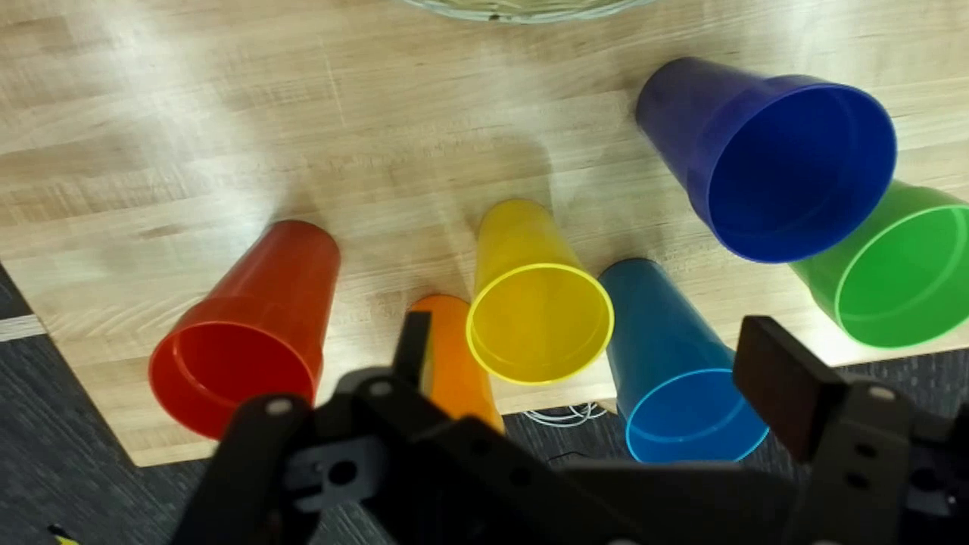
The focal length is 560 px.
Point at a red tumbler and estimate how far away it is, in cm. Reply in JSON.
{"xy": [280, 303], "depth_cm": 32.8}
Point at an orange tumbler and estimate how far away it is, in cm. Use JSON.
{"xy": [458, 371], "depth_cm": 36.7}
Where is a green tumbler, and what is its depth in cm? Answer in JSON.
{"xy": [893, 273], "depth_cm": 33.9}
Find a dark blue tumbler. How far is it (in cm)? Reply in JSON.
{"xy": [772, 166], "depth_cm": 31.8}
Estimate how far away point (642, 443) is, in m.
0.36
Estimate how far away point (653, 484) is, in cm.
9.0
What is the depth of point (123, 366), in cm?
47.9
